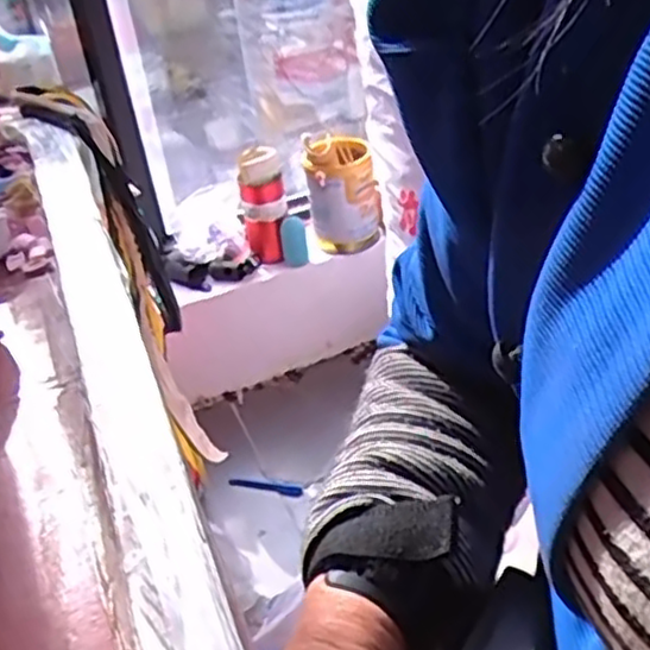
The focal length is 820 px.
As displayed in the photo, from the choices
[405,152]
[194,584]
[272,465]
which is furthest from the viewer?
[272,465]

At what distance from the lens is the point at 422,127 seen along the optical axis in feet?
0.811

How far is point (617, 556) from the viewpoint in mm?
187

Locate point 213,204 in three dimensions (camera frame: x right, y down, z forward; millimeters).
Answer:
(-206, -221, 1498)

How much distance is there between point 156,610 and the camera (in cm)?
35.0

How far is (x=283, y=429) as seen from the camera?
1.490 m

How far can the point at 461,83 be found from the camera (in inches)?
8.90

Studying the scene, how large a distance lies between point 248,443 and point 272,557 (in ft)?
0.865

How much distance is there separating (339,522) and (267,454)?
1.144 m

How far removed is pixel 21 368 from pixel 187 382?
0.960 meters

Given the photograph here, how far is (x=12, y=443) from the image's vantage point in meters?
0.481

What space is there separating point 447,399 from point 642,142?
175 mm

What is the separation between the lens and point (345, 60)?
1.917m

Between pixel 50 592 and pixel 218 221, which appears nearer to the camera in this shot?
pixel 50 592

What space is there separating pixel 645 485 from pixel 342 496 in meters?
0.146

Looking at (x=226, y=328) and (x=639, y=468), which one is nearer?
(x=639, y=468)

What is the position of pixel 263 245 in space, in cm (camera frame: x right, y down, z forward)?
(-11.5, -14.8, 151.5)

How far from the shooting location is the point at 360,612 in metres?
0.273

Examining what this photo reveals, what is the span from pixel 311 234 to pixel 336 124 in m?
0.496

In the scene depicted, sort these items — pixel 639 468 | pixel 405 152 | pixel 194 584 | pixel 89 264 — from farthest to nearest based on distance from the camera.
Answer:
pixel 405 152 > pixel 89 264 > pixel 194 584 > pixel 639 468

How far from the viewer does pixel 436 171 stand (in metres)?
0.254

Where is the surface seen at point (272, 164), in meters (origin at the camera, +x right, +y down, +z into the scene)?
(-0.094, -0.287, 1.457)
